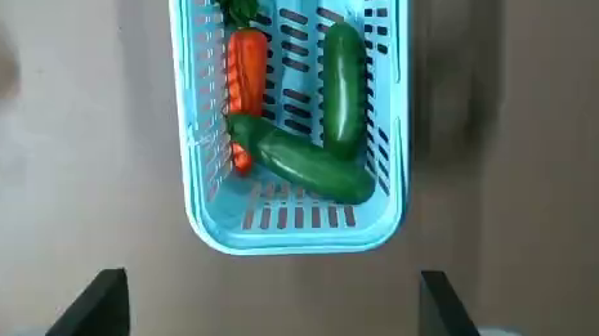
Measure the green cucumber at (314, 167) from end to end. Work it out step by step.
Actual size ≈ 16.5 cm
Edges: (228, 126), (370, 195)
Size in pixels = sqrt((370 - 228)^2 + (195 - 126)^2) = 158 px
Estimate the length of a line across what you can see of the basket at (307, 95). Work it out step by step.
Actual size ≈ 19.8 cm
Edges: (176, 99), (407, 92)
Size in pixels = sqrt((407 - 176)^2 + (99 - 92)^2) = 231 px
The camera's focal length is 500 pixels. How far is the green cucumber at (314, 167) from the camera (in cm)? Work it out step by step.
Distance from the camera = focal length * actual size / size in pixels = 500 * 16.5 / 158 = 52.2 cm
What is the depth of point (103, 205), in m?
0.60
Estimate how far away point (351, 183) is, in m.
0.51
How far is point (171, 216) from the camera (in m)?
0.61
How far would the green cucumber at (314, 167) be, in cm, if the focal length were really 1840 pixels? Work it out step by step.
Distance from the camera = focal length * actual size / size in pixels = 1840 * 16.5 / 158 = 192.2 cm
